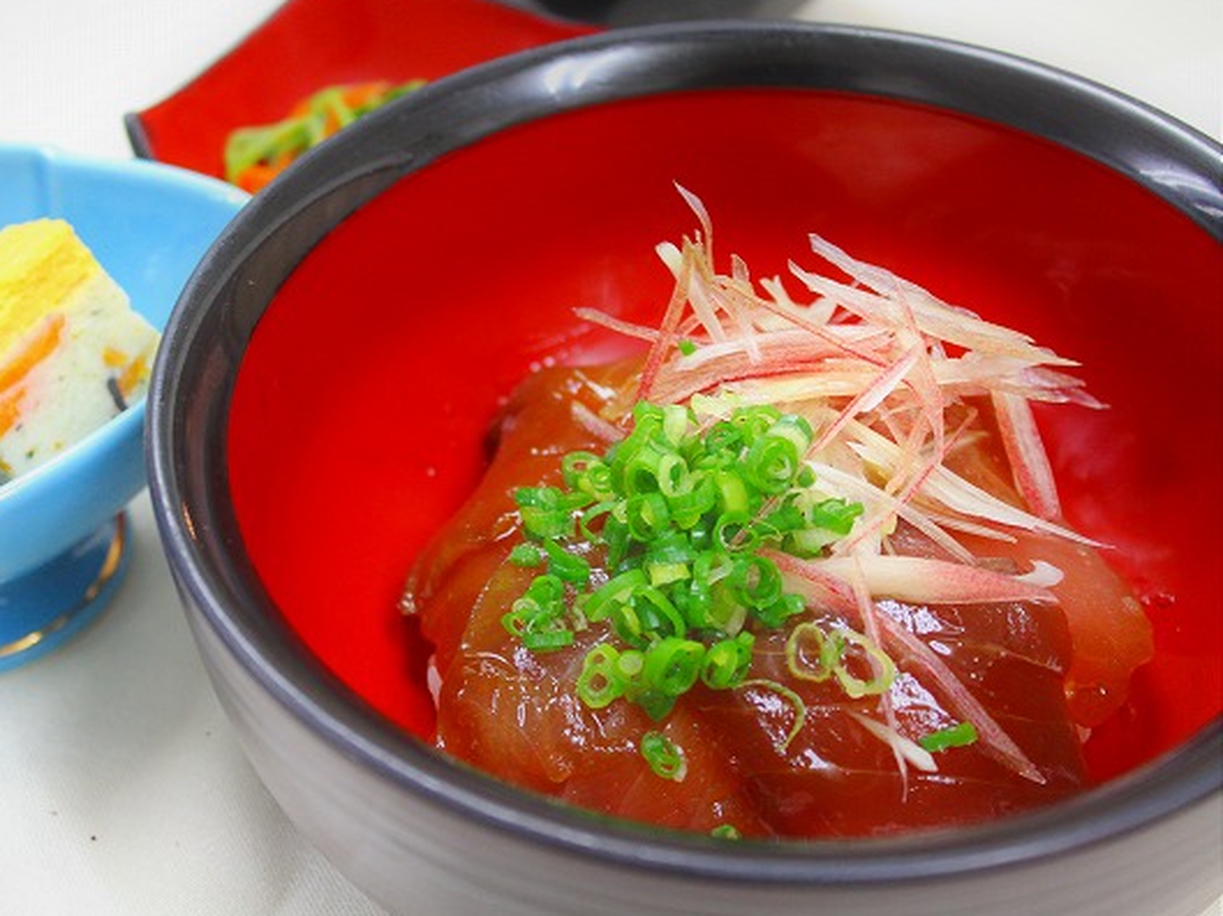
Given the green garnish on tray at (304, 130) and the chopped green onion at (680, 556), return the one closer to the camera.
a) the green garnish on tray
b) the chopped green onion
b
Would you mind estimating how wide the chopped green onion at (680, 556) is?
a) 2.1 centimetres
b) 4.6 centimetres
b
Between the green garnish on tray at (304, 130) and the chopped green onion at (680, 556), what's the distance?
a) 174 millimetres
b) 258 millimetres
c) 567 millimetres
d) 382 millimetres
a
